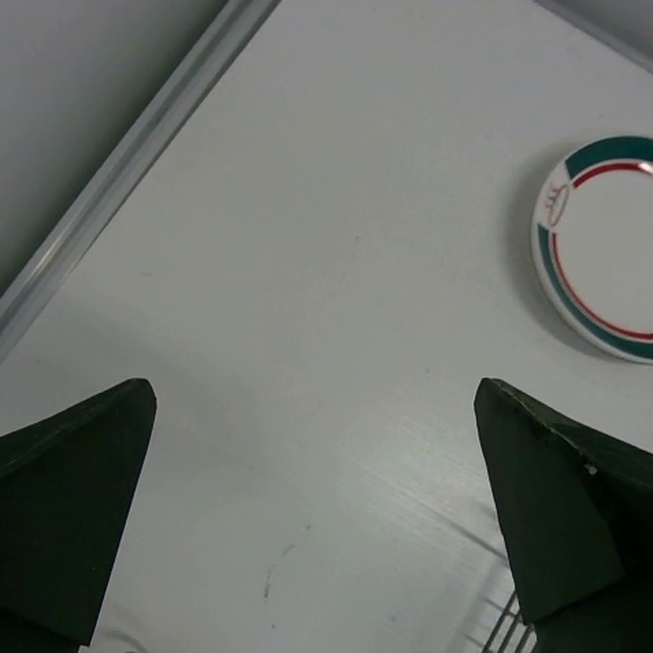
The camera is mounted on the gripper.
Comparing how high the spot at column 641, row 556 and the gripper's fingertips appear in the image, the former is lower.
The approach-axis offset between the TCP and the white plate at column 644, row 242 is 11 inches.
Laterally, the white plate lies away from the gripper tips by 11 inches right.
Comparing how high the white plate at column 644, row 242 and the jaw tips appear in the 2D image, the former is higher.
